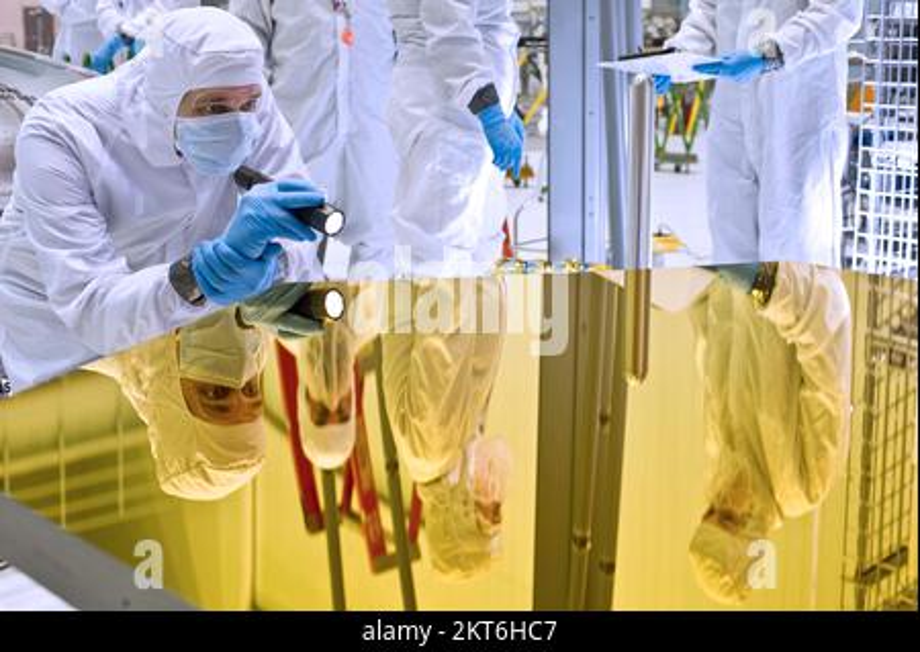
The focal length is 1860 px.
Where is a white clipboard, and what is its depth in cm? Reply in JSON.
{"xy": [663, 66], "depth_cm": 404.6}
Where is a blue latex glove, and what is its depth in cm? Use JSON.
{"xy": [270, 215], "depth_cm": 282.3}
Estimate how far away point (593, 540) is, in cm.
176.6
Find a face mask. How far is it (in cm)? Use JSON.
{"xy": [217, 142], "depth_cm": 312.7}
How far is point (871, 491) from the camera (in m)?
1.882
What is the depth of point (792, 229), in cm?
415.9
